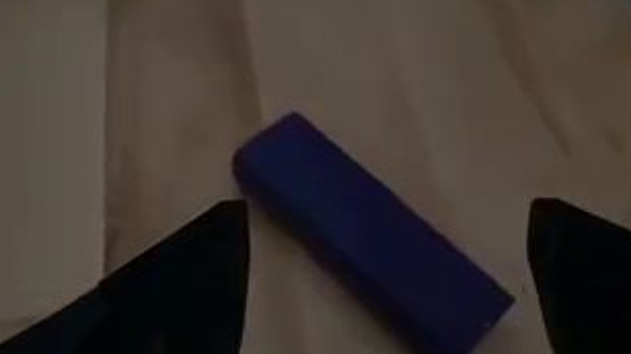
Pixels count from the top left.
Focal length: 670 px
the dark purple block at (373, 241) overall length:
77 mm
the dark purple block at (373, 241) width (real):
26 mm
